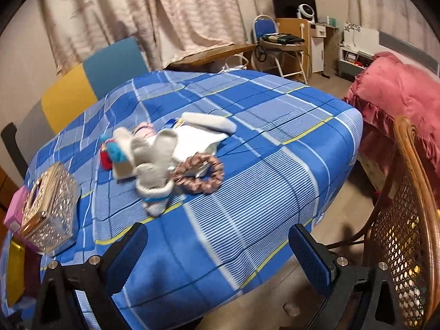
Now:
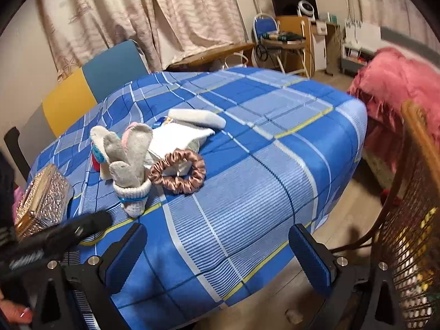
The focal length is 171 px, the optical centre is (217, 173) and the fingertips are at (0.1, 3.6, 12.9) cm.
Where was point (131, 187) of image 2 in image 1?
[156, 187]
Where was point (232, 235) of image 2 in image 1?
[250, 229]
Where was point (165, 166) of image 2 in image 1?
[187, 168]
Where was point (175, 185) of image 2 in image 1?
[196, 186]
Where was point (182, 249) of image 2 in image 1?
[206, 243]
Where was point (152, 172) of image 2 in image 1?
[176, 173]
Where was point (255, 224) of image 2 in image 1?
[269, 219]
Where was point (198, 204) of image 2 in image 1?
[218, 203]
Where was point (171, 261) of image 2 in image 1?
[196, 254]
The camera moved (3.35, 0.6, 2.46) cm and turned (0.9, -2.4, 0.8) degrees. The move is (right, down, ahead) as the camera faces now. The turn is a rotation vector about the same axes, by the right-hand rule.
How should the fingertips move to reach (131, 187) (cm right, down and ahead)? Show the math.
Match in image 1: (156, 187)
Lens distortion: too large to triangulate
Estimated depth ≈ 18.3 cm
Right of the camera ≈ -10.1 cm
Down from the camera ≈ 1.6 cm
Offset = (right, down, depth) − fingertips = (-10.1, 1.6, 18.3) − (0.1, 3.6, 12.9) = (-10.2, -2.0, 5.4) cm
Between the fingers? no
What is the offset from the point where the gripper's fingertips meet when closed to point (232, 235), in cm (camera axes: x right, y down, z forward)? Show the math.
Match in image 1: (250, 229)
Lens distortion: small
With the camera's turn undone = (250, 229) rotated by (-0.9, 2.4, -0.8) degrees = (259, 232)
Shift in x = 259 − 232 = 27 px
Pixels from centre = 259 − 217 = 42 px
Depth = (focal length × move right − pixels from centre × move ahead) / shift = (171 × 3.35 − 42 × 2.46) / 27 = (572.85 − 103.32) / 27 = 469.53 / 27 = 17.4 cm
Right of the camera ≈ 1.6 cm
Down from the camera ≈ 6.7 cm
Offset = (right, down, depth) − fingertips = (1.6, 6.7, 17.4) − (0.1, 3.6, 12.9) = (1.5, 3.1, 4.5) cm
Between the fingers? no
